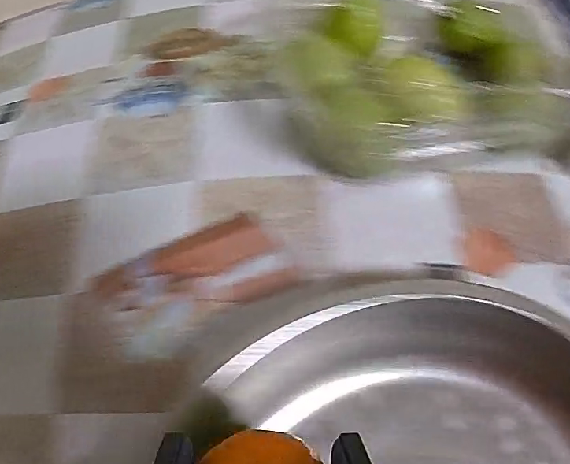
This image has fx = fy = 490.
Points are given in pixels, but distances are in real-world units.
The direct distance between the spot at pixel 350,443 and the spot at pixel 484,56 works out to 27.7 cm.
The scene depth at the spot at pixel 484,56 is 29.2 cm.
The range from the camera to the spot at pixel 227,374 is 16.9 cm.
